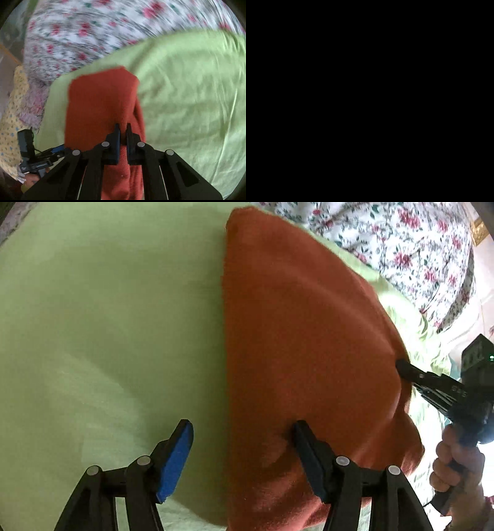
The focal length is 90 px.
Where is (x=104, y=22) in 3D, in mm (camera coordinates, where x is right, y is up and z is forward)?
(-39, 179, 155)

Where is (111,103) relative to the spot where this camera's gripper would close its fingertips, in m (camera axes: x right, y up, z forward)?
(-0.017, 0.034, 0.012)

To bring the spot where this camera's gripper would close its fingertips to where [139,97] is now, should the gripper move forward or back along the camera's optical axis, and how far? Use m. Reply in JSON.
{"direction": "forward", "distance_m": 0.054}

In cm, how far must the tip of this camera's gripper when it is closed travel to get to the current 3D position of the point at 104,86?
7.5

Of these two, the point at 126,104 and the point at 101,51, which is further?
the point at 101,51

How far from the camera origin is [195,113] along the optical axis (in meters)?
0.115

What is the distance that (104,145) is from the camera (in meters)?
0.071

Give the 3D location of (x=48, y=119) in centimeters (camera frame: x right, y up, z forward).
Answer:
(-44.4, -10.4, 43.6)

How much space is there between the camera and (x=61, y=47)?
232mm

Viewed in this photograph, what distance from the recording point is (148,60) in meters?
0.168

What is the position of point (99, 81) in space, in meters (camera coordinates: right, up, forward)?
(-0.044, 0.038, 0.174)

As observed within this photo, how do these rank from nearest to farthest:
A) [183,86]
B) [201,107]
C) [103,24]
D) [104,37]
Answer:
[201,107]
[183,86]
[103,24]
[104,37]

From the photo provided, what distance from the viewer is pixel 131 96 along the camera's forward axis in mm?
128

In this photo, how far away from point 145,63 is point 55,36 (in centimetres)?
27.7

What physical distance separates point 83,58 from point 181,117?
0.328 m

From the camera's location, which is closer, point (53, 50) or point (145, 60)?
point (145, 60)

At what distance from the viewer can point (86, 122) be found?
163 mm

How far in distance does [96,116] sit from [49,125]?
0.445 meters

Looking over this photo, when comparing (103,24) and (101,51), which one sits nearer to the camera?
(103,24)

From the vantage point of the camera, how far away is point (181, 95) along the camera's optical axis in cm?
13.7

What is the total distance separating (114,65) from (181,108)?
7.00 inches

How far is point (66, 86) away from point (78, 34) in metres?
0.244

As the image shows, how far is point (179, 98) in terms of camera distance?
0.452 ft

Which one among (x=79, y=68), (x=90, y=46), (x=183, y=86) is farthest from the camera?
(x=79, y=68)

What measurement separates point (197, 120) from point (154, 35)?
0.187 metres

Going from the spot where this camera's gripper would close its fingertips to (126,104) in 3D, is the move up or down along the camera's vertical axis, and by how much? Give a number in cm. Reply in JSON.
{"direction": "up", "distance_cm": 3.4}

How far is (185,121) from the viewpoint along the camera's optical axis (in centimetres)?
12.1
